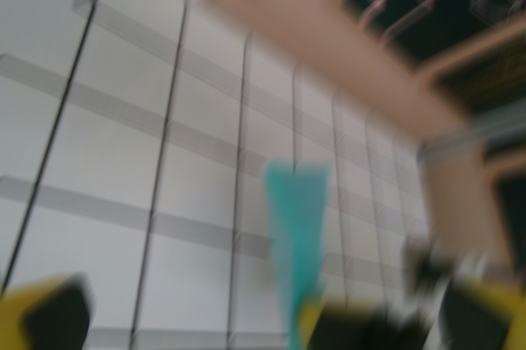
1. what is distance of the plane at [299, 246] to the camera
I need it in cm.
33.0cm.
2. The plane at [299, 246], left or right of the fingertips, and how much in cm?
3.3cm to the right.
